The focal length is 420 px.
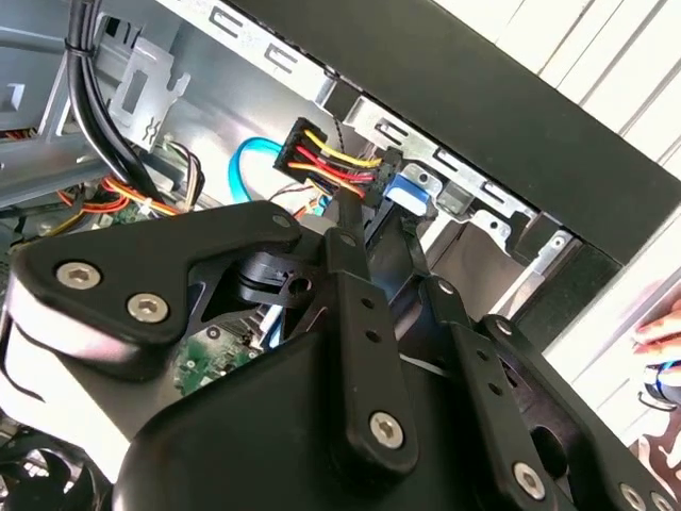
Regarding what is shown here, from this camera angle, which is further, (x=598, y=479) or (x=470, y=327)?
(x=470, y=327)

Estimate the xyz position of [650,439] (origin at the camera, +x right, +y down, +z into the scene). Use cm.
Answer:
(36.2, 21.6, 48.4)

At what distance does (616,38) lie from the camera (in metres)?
0.28

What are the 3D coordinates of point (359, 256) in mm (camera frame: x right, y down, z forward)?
(5, 1, 114)

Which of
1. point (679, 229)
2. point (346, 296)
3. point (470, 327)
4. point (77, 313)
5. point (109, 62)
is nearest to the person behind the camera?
point (77, 313)

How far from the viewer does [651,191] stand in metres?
0.15

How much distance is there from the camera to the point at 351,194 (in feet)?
0.51

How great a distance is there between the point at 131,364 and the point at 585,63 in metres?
0.33

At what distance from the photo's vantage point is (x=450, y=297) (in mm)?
122

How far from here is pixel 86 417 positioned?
65 millimetres

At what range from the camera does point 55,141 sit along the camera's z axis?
0.23 meters

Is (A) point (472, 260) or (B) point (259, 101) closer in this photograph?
(A) point (472, 260)

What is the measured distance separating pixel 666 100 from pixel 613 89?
0.127 ft

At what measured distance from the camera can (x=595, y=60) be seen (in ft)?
0.94

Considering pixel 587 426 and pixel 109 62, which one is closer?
pixel 587 426

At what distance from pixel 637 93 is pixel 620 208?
198 millimetres

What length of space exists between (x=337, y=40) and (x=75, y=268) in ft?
0.37

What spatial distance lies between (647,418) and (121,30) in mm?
546

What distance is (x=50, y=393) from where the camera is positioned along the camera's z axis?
0.07 meters

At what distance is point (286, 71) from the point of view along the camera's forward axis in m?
0.15

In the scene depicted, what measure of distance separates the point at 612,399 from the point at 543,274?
302 mm

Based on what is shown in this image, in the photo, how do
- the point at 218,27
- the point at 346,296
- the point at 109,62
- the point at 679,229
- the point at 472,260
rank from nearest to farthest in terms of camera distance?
1. the point at 346,296
2. the point at 218,27
3. the point at 472,260
4. the point at 109,62
5. the point at 679,229

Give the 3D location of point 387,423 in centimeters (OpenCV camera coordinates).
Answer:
(0.8, 2.6, 6.5)
